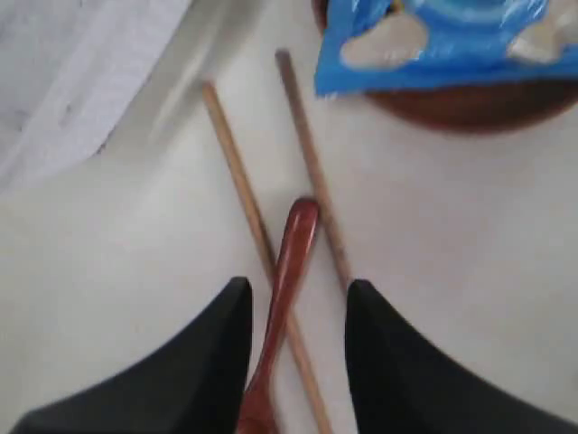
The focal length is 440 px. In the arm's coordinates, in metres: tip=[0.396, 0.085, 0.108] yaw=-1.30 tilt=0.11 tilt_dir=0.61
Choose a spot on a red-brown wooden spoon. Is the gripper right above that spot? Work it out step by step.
Red-brown wooden spoon: pixel (257, 413)
Going straight down, the gripper lands at: (296, 207)
Offset right in the picture ≈ -0.020 m
Offset up in the picture ≈ -0.119 m
Picture right, in the arm's axes = (cos(yaw), sin(yaw)) = (cos(-1.30), sin(-1.30)) = (0.267, -0.964)
Picture up, in the arm's axes = (-sin(yaw), cos(yaw)) = (0.964, 0.267)
Move = offset right × picture right + offset up × picture up = -0.020 × (0.267, -0.964) + (-0.119) × (0.964, 0.267) = (-0.120, -0.012) m
Target = tip + move = (0.396, 0.085) + (-0.120, -0.012) = (0.276, 0.073) m
Length of the move = √((-0.120)² + (-0.012)²) = 0.121 m
Lined up (within 0.02 m)? 0.121 ≥ 0.02, so no
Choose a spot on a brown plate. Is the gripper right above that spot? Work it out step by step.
Brown plate: pixel (497, 108)
Going straight down, the gripper lands at: (296, 207)
Offset right in the picture ≈ 0.096 m
Offset up in the picture ≈ 0.053 m
Picture right, in the arm's axes = (cos(yaw), sin(yaw)) = (cos(-1.30), sin(-1.30)) = (0.267, -0.964)
Picture up, in the arm's axes = (-sin(yaw), cos(yaw)) = (0.964, 0.267)
Move = offset right × picture right + offset up × picture up = 0.096 × (0.267, -0.964) + 0.053 × (0.964, 0.267) = (0.077, -0.078) m
Target = tip + move = (0.396, 0.085) + (0.077, -0.078) = (0.473, 0.007) m
Length of the move = √(0.077² + (-0.078)²) = 0.110 m
Lined up (within 0.02 m)? 0.110 ≥ 0.02, so no
